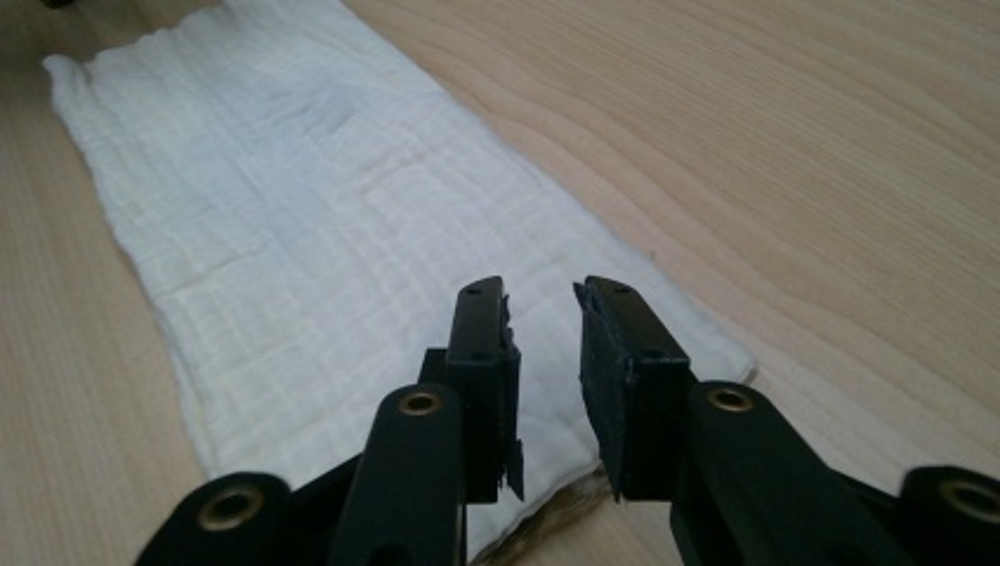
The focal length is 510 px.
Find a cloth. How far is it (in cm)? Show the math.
Location: (319, 213)
Edges: (198, 454), (478, 120)
Apparent span = sqrt((478 - 198)^2 + (454 - 120)^2) = 436 px
Real span: about 15.3 cm
Depth = focal length * real span / apparent span = 510 * 15.3 / 436 = 17.9 cm
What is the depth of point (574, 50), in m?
0.232
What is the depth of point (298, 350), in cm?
16.5
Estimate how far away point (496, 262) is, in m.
0.175
